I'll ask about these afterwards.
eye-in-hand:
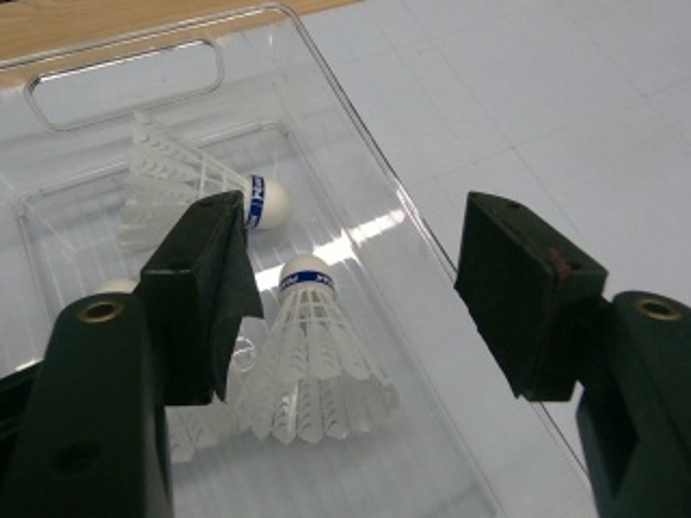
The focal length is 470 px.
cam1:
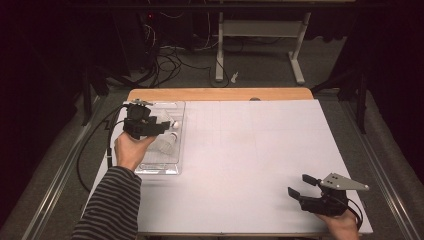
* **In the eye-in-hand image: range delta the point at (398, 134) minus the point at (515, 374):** 0.199 m
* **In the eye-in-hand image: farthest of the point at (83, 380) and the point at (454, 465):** the point at (454, 465)
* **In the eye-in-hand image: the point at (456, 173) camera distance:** 0.285 m
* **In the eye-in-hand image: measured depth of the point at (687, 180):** 0.308 m
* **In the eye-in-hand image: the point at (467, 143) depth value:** 0.296 m
